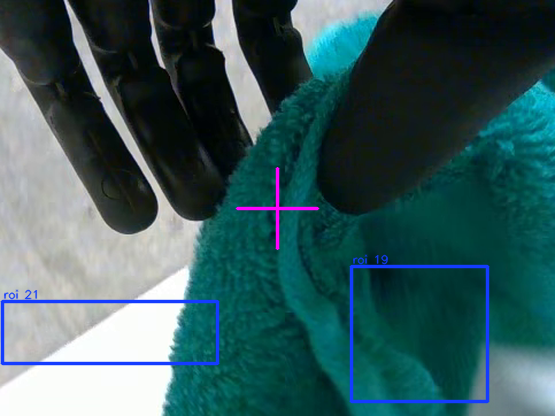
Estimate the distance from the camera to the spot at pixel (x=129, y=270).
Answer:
0.668 m
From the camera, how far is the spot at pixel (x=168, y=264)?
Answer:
0.710 m
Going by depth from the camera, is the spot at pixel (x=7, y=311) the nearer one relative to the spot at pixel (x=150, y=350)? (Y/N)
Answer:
N
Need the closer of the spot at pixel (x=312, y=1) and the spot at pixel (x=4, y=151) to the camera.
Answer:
The spot at pixel (x=4, y=151)
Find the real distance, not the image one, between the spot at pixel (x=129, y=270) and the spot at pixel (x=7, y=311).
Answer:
0.172 m
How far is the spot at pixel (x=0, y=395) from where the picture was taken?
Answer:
0.528 m
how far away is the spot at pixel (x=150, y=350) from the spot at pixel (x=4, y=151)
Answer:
0.329 m
